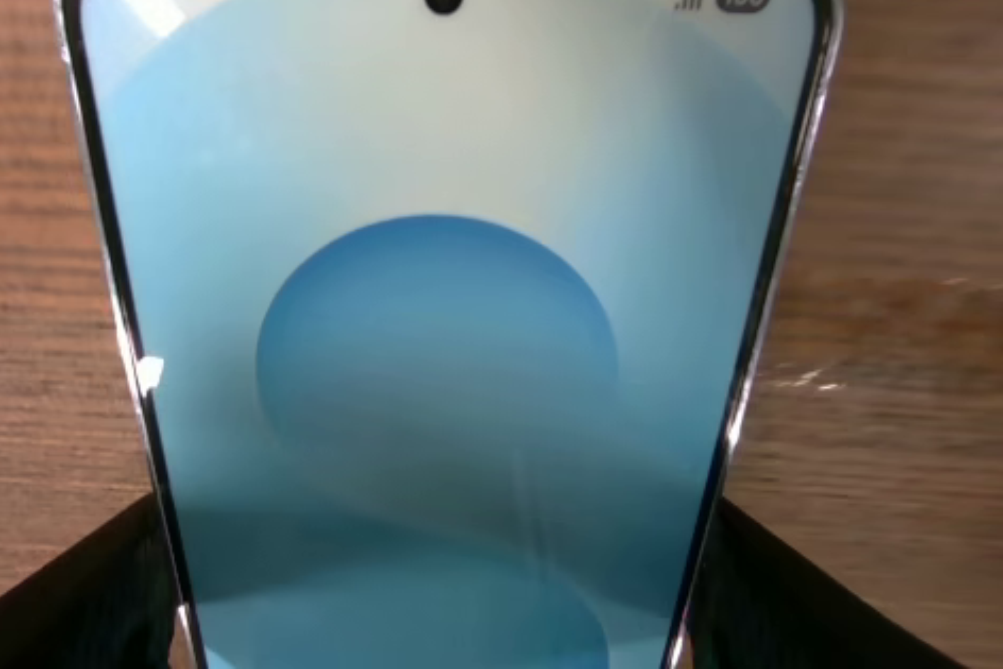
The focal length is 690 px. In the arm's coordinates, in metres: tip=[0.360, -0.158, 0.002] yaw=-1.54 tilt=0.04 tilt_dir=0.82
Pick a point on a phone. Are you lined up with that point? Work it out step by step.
Phone: pixel (447, 130)
Where the gripper would land: (434, 532)
Gap right in the image ≈ 0.002 m
Gap up in the image ≈ 0.056 m
Image right, in the arm's axes = (cos(yaw), sin(yaw)) = (cos(-1.54), sin(-1.54)) = (0.031, -1.000)
Image up, in the arm's axes = (-sin(yaw), cos(yaw)) = (1.000, 0.031)
Move = gap right × image right + gap up × image up = 0.002 × (0.031, -1.000) + 0.056 × (1.000, 0.031) = (0.056, 0.000) m
Goal = tip + move = (0.360, -0.158) + (0.056, 0.000) = (0.416, -0.158) m
Distance to move = √(0.056² + 0.000²) = 0.056 m
Lined up (within 0.02 m)? 0.056 ≥ 0.02, so no
